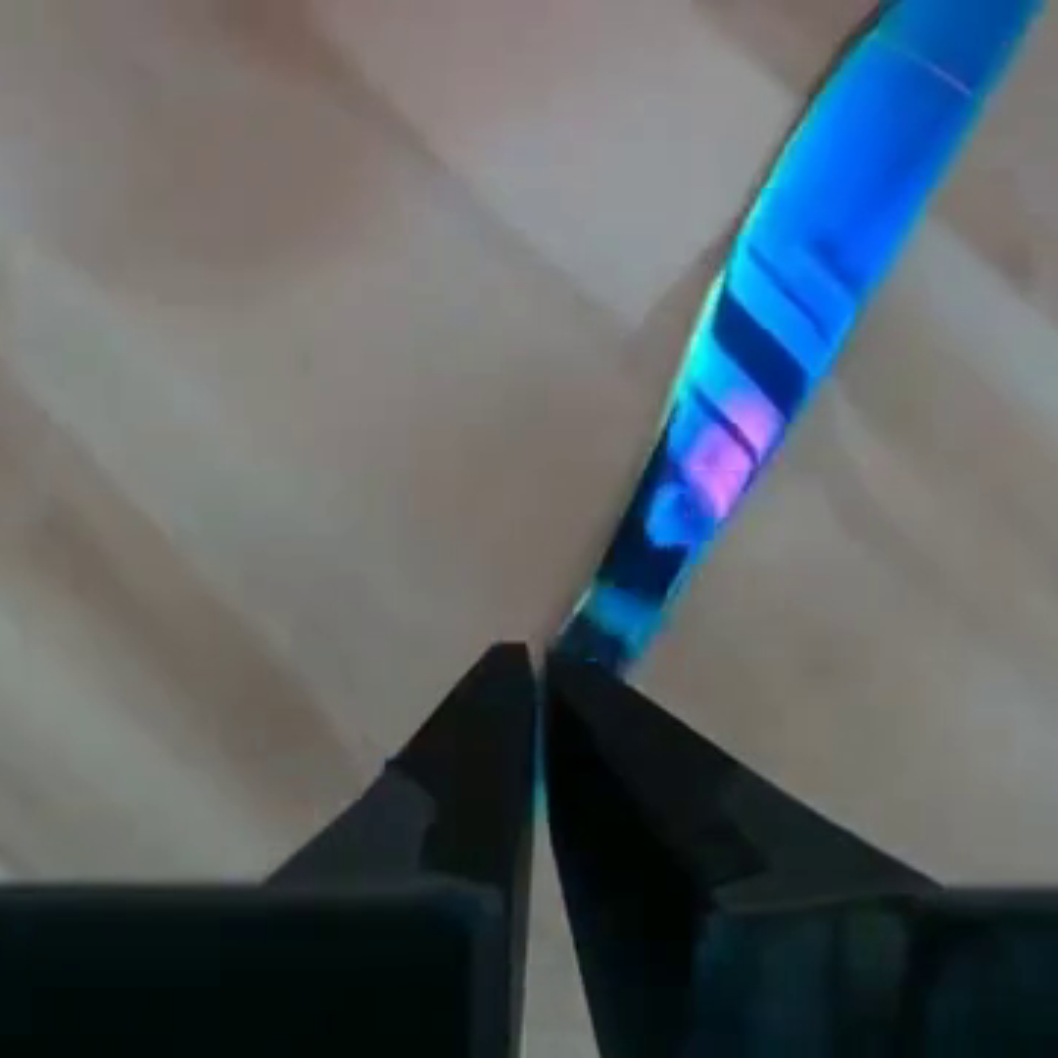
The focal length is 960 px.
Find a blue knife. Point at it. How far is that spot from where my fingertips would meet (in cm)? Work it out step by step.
Where the fingertips would meet: at (545, 686), depth: about 10.9 cm
Blue knife: at (786, 368), depth: about 13.5 cm
Ahead = object depth - fingertip depth = 13.5 - 10.9 = 2.6 cm
Right of the fingertips: about 3.7 cm
Down from the fingertips: about -4.1 cm
Total distance = sqrt(ahead^2 + right^2 + down^2) = sqrt(2.6^2 + 3.7^2 + (-4.1)^2) = 6.1 cm
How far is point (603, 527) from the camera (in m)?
0.140
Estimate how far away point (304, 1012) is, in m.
0.034
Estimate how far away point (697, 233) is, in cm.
13.6
